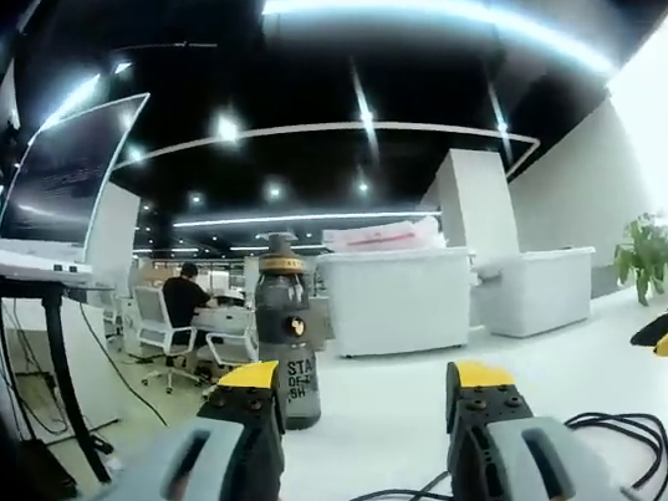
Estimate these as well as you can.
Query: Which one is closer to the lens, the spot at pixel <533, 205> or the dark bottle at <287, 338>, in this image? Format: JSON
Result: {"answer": "dark bottle at <287, 338>"}
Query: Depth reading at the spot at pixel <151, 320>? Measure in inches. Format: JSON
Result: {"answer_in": 74.3}
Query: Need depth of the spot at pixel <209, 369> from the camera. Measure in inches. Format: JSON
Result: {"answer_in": 83.5}
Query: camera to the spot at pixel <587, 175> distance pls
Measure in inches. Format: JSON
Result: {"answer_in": 69.0}
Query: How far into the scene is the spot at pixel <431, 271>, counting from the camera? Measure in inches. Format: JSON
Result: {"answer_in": 24.5}
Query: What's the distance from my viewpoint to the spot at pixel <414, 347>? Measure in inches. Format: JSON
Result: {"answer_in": 24.6}
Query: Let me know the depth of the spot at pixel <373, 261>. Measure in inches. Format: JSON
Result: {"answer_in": 25.1}
